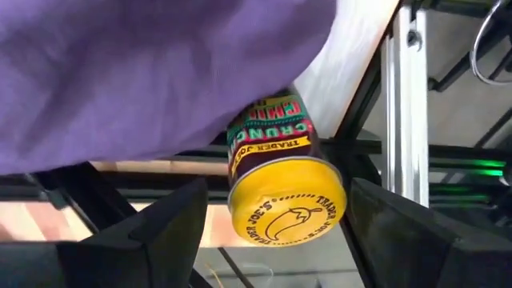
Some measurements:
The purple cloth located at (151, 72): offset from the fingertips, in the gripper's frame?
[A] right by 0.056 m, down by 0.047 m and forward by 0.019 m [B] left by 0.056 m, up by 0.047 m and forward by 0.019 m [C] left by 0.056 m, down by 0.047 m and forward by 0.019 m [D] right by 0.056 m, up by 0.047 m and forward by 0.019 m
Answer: [B] left by 0.056 m, up by 0.047 m and forward by 0.019 m
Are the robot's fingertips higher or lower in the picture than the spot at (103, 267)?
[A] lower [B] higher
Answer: [B] higher
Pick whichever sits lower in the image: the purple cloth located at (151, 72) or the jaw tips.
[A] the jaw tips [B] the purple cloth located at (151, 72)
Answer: [A] the jaw tips
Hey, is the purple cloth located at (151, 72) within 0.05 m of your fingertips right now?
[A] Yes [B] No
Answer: [B] No
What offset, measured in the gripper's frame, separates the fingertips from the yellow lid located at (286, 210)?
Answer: right by 0.003 m, down by 0.011 m and forward by 0.003 m
